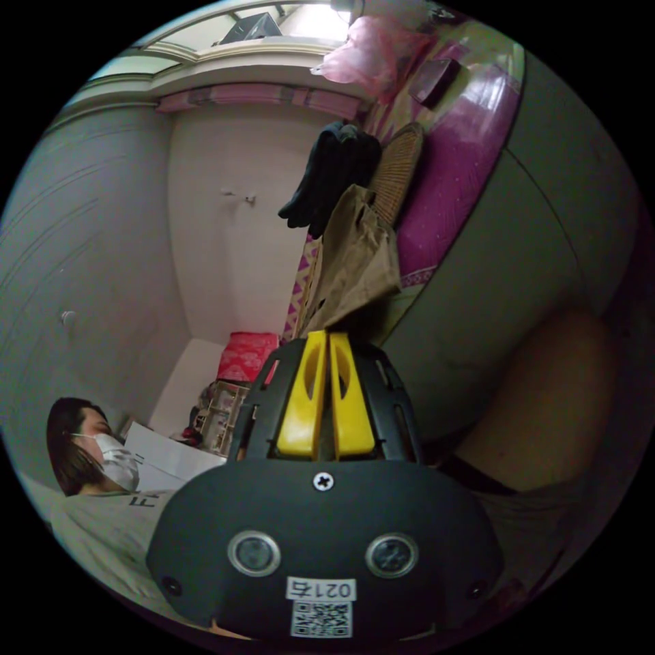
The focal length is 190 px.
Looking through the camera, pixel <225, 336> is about 450.2 centimeters away.
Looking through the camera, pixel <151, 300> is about 275.7 centimeters away.
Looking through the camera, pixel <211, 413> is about 346.8 centimeters away.
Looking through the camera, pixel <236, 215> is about 251.6 centimeters away.
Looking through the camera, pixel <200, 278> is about 335.5 centimeters away.
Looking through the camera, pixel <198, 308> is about 393.4 centimeters away.
